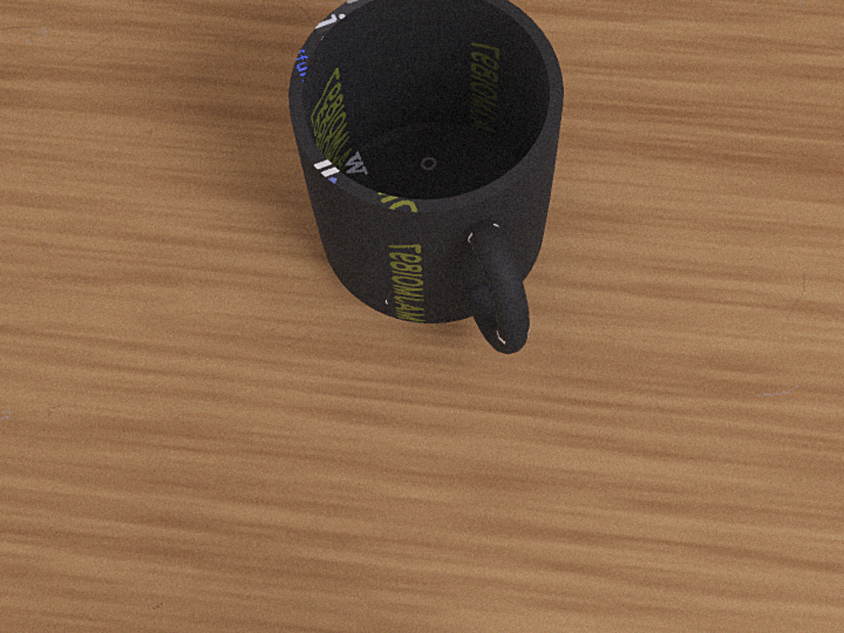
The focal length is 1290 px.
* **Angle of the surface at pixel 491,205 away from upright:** 0°
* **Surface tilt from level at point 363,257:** 89°
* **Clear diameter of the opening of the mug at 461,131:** 7 centimetres
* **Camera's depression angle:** 66°
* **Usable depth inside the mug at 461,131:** 8 centimetres
